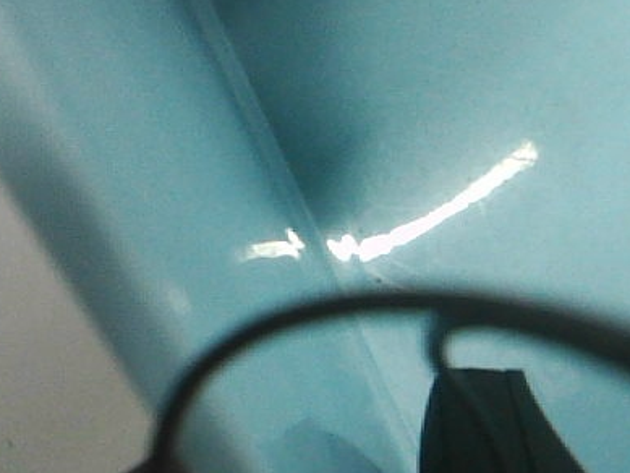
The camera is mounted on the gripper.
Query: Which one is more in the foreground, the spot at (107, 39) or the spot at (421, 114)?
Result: the spot at (107, 39)
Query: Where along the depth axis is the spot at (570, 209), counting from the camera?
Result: about 188 millimeters
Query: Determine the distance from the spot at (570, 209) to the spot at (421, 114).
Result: about 44 millimeters
